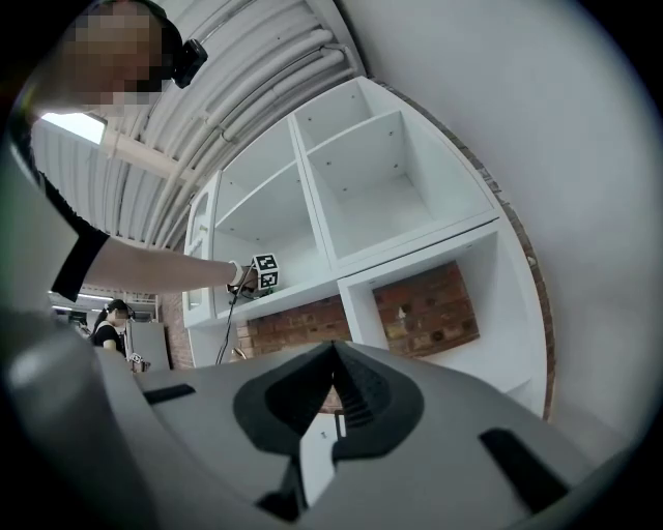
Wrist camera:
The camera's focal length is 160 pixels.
Estimate, in the real 3D scene, the distance from the point at (x=300, y=228) to the point at (x=300, y=355). Tell me briefly. It's about 0.591 m.
From the camera, how far is the point at (x=323, y=124)? Tell me briefly. 0.509 m, roughly.
Relative to the camera, is the point at (x=300, y=355) nearer than the point at (x=281, y=288)? Yep
Give the depth of the point at (x=300, y=228) relative to the camera. Tell me briefly. Close to 0.625 m.
Which is further into the scene, the point at (x=304, y=257) or the point at (x=412, y=149)? Tell me briefly. Probably the point at (x=304, y=257).
Tell me the distance from the viewpoint to the point at (x=421, y=150). Tell me briefly. The depth is 0.298 m.
What's the length of the vector from the point at (x=323, y=124) to the point at (x=421, y=150)? Tell me briefly. They're about 0.440 m apart.
